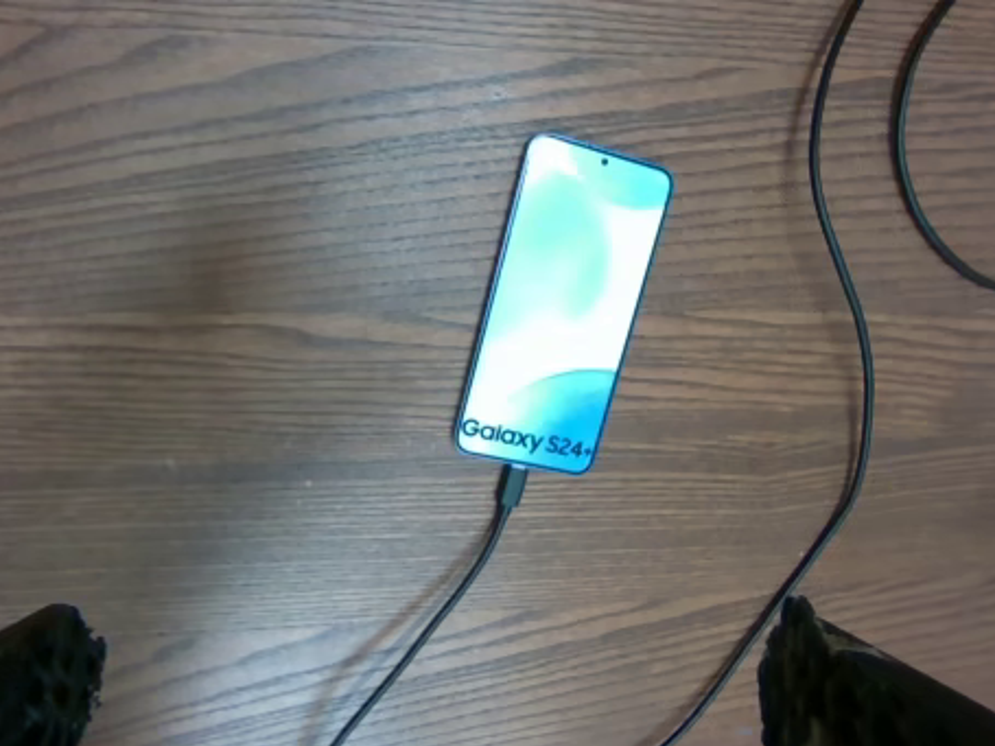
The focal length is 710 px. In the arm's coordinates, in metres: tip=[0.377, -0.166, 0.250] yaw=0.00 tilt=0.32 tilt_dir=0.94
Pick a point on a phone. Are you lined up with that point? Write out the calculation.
Phone: at (591, 206)
Going straight down, the gripper lands at: (334, 361)
Error right in the picture ≈ 0.123 m
Error up in the picture ≈ 0.075 m
Picture right, in the arm's axes = (cos(yaw), sin(yaw)) = (cos(0.00), sin(0.00)) = (1.000, 0.000)
Picture up, in the arm's axes = (-sin(yaw), cos(yaw)) = (0.000, 1.000)
Move = error right · picture right + error up · picture up = 0.123 · (1.000, 0.000) + 0.075 · (0.000, 1.000) = (0.123, 0.075) m
Target = tip + move = (0.377, -0.166) + (0.123, 0.075) = (0.500, -0.091) m
Distance to move = √(0.123² + 0.075²) = 0.144 m
Lined up (within 0.02 m)? 0.144 ≥ 0.02, so no
